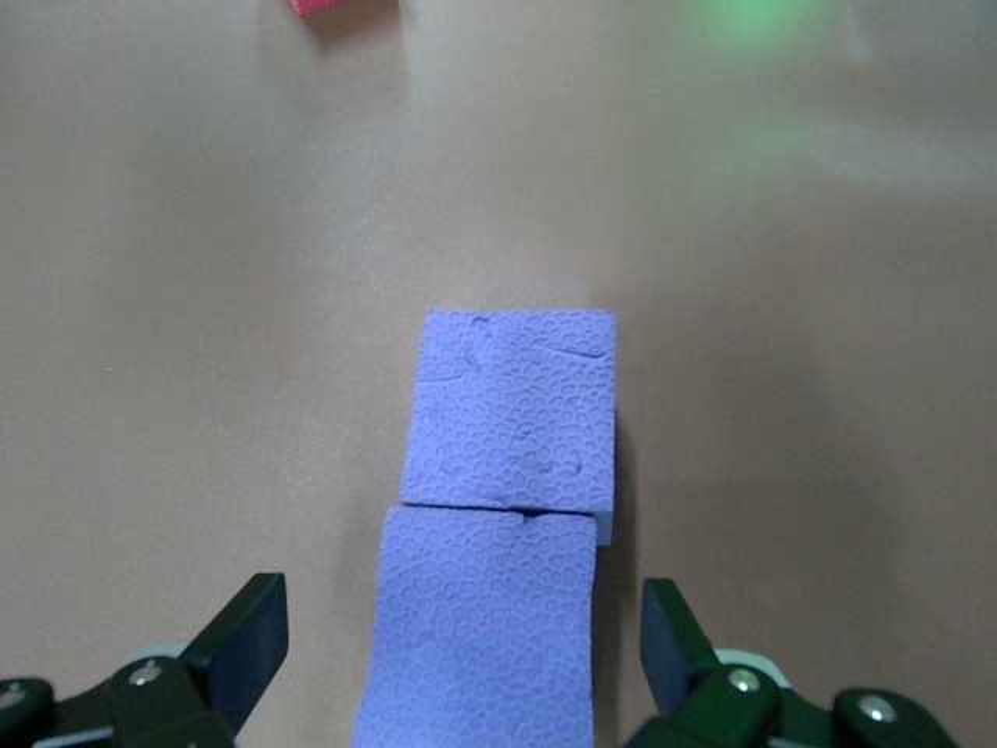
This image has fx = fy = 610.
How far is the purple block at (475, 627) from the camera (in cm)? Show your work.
Actual span ≈ 5.4 cm
Edges: (374, 627), (589, 629)
Span in pixels = √((589 − 374)² + (629 − 627)²) = 215 px
Depth = focal length × actual span / span in pixels = 610 × 5.4 / 215 = 15.3 cm
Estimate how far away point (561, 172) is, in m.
0.291
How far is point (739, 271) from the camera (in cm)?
27.4
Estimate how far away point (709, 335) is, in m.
0.259
